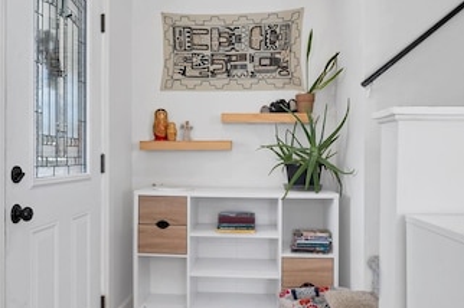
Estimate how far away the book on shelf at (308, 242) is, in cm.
248.8
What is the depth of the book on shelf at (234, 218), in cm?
258.8
